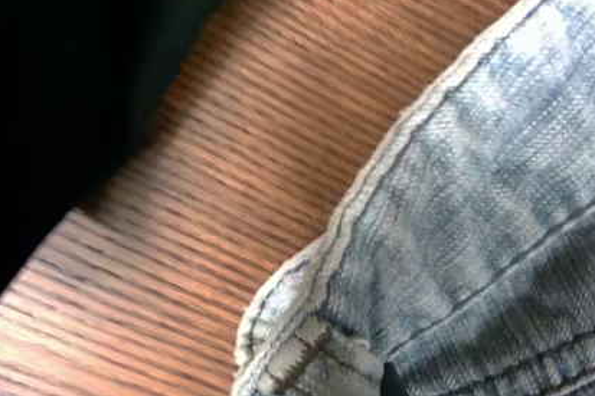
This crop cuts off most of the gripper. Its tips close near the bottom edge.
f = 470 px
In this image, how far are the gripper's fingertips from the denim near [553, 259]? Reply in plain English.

The straight-line distance between the gripper tips and the denim near [553, 259] is 2.0 in.

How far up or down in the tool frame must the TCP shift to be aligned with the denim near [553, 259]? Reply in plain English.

The TCP, moving up or down in the gripper frame to center on the denim near [553, 259], needs to go 0.9 in up.

